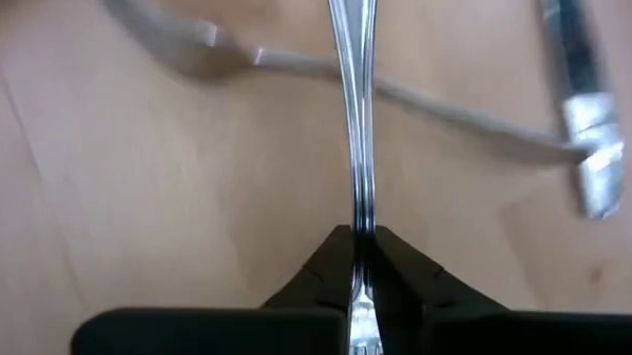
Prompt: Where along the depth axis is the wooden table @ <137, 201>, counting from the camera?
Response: Maybe 4.5 inches.

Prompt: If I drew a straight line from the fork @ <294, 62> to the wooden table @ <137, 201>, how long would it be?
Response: Around 2.9 inches.

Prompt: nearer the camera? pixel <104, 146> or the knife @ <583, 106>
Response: Pretty sure it's pixel <104, 146>.

